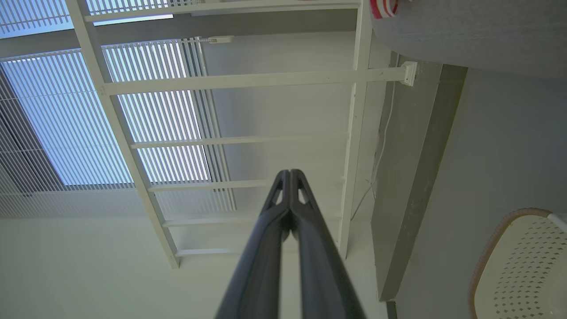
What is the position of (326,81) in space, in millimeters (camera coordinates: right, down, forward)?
(142, -252, 706)

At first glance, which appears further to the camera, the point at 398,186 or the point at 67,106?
the point at 67,106

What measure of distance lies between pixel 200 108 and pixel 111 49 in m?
0.400

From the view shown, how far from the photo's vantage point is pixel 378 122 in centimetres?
101.1

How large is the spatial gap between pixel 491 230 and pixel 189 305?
1217 millimetres

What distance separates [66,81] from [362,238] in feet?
5.204

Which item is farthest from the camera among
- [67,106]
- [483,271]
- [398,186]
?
[67,106]

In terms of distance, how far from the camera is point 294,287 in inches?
40.88

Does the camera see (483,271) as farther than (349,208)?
No

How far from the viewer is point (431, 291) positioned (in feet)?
2.461

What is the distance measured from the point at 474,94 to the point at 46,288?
6.672ft

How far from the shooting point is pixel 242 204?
46.73 inches

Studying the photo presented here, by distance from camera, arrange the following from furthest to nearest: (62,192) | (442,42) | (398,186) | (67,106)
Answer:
(62,192) > (67,106) > (398,186) > (442,42)

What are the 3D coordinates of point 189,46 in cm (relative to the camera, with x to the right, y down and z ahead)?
(-35.4, -42.4, 80.8)

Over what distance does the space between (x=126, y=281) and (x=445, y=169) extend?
1.509m

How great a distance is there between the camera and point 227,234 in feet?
3.701

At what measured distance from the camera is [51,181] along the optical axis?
1.159m

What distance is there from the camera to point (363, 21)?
2.055 feet

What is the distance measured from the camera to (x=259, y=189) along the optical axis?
1.170m

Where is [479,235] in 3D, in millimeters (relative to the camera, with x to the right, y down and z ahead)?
(515, 203, 546)

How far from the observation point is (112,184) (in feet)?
3.905

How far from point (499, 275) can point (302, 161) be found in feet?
2.731

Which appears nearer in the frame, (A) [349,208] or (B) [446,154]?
(B) [446,154]
